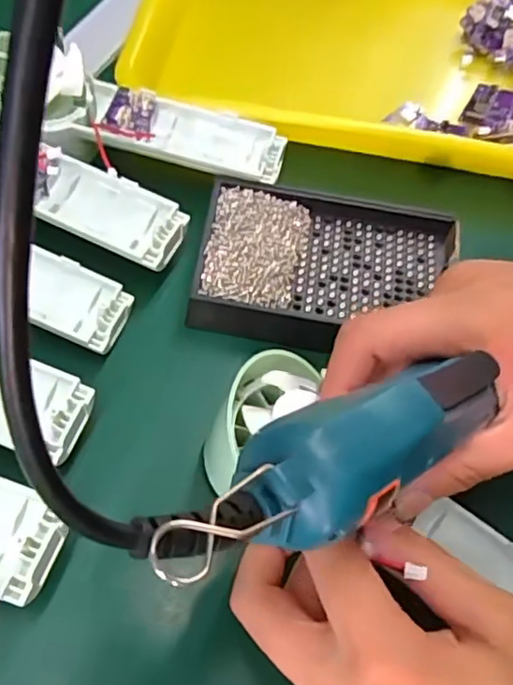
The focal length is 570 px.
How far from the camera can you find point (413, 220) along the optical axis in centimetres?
35.7

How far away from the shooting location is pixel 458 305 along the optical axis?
21.4 cm

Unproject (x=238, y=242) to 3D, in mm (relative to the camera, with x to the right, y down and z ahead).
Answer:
(-12, -49, 322)

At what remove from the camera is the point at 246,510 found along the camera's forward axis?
134 mm

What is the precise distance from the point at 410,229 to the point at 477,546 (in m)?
0.183

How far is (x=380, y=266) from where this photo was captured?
1.116 ft

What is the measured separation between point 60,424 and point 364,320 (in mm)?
134

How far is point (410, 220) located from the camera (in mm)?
357

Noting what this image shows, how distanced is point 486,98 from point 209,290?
0.806ft

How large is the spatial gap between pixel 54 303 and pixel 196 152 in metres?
0.130

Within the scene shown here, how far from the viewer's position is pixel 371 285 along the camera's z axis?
0.331 meters

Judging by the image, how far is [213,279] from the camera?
307mm

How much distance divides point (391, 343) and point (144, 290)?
0.145 metres

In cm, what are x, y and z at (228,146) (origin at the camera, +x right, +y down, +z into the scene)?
(-2.0, -11.0, 36.9)

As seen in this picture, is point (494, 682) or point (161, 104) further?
point (161, 104)

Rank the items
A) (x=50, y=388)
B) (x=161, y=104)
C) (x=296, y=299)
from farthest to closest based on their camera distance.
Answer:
(x=161, y=104) > (x=296, y=299) > (x=50, y=388)

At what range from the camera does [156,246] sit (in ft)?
1.014

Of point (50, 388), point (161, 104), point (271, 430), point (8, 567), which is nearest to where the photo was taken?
point (271, 430)

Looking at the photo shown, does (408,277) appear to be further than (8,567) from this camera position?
Yes

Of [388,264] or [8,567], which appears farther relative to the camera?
[388,264]

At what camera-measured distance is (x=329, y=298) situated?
32.2 centimetres

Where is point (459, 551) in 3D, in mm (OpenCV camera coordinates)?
(88, 95, 254)

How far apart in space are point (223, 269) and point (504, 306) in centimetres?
14.4
